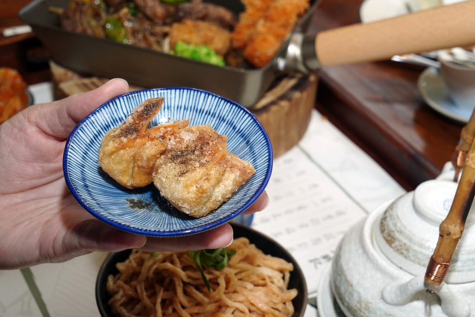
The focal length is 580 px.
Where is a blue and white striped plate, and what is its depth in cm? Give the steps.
Location: (148, 197)
Endpoints: (67, 180), (269, 142)
Size in the image = √((269 - 67)² + (180 - 142)²) = 206 px
Real size ≈ 11.8 cm
Distance = focal length · real size / size in the image = 580 · 11.8 / 206 = 33.2 cm
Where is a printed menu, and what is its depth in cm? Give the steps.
Location: (305, 213)
Endpoints: (292, 150), (316, 290)
Size in the image = √((316 - 292)² + (290 - 150)²) = 142 px
Real size ≈ 11.7 cm
Distance = focal length · real size / size in the image = 580 · 11.7 / 142 = 47.8 cm
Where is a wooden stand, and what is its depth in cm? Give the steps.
Location: (268, 109)
Endpoints: (54, 80), (310, 113)
Size in the image = √((310 - 54)² + (113 - 80)²) = 258 px
Real size ≈ 23.5 cm
Distance = focal length · real size / size in the image = 580 · 23.5 / 258 = 52.8 cm
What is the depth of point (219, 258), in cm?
37.9
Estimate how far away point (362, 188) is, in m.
0.508
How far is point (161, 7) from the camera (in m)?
0.591
